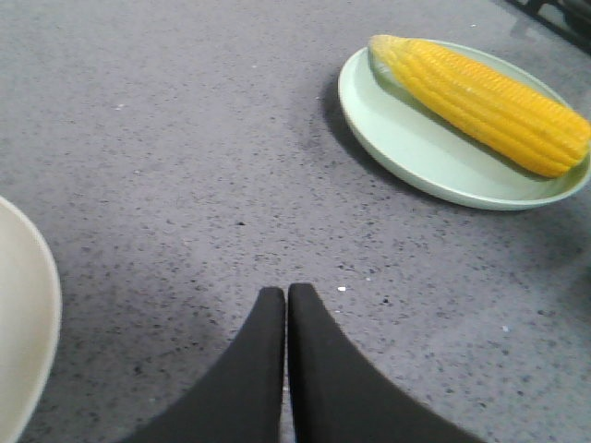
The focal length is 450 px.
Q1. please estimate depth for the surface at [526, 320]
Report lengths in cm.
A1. 27.0 cm

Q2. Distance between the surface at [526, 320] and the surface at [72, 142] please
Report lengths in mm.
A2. 306 mm

